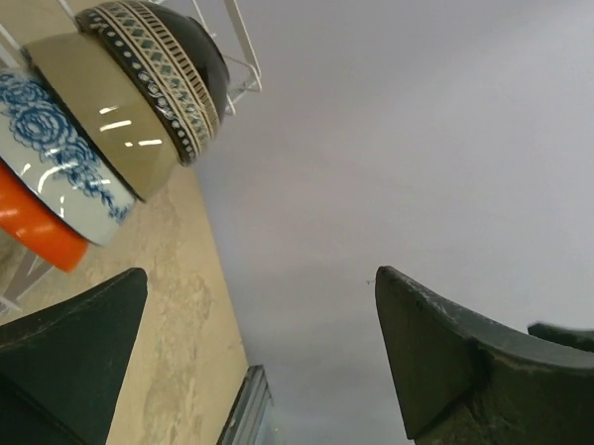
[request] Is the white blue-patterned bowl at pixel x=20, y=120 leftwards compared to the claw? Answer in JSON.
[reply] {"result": true}
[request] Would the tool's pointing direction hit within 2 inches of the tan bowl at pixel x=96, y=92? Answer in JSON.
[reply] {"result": false}
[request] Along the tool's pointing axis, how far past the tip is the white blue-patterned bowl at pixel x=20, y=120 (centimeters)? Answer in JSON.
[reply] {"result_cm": 7.0}
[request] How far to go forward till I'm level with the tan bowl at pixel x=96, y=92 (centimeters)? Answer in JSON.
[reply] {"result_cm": 9.7}
